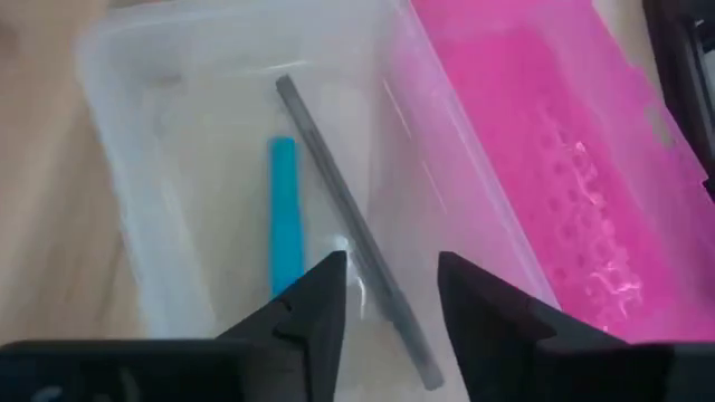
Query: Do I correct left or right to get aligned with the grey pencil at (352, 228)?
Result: left
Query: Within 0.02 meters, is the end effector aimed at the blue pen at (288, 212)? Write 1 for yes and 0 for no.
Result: 0
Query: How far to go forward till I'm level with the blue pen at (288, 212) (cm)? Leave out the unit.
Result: 4.2
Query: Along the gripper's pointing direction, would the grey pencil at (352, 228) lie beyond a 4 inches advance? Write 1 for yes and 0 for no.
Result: 0
